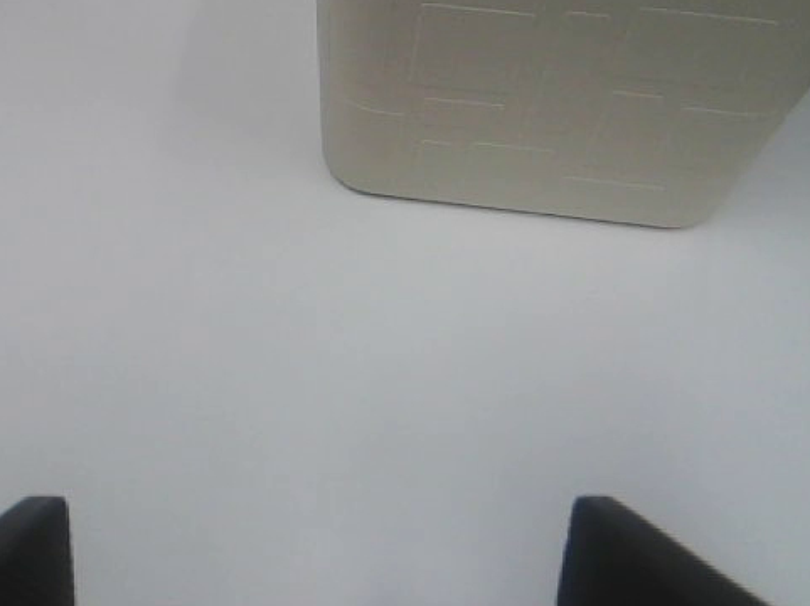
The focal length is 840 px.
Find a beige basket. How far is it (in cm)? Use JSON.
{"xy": [570, 100], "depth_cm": 31.1}
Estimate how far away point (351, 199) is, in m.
0.380
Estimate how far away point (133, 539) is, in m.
0.278
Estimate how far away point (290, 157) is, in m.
0.398
